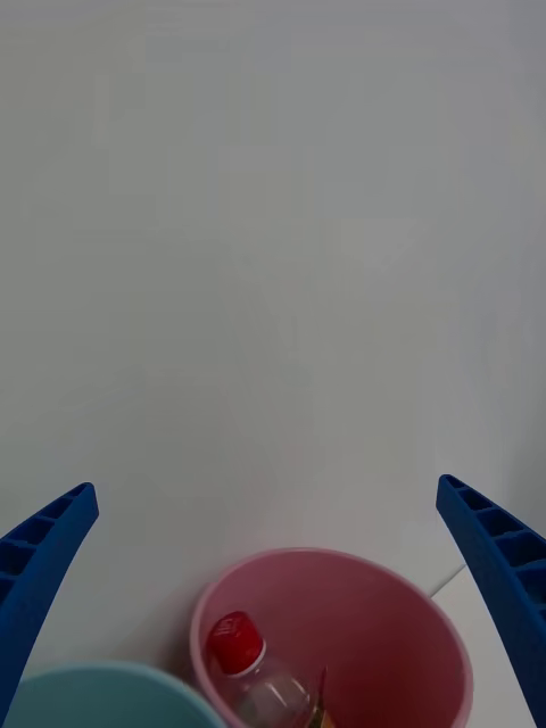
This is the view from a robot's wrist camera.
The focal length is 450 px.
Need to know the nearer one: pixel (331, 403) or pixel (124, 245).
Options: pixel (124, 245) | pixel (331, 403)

pixel (124, 245)

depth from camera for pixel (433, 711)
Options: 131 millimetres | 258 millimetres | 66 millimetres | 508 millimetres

258 millimetres

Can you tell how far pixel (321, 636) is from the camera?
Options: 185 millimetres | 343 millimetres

343 millimetres

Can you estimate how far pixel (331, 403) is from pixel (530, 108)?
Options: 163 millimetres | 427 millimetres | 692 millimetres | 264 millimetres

427 millimetres

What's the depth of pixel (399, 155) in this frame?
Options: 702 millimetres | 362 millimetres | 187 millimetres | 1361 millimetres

362 millimetres

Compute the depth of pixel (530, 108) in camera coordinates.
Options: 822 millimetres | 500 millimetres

500 millimetres

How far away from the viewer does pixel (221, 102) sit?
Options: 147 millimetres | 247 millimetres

247 millimetres

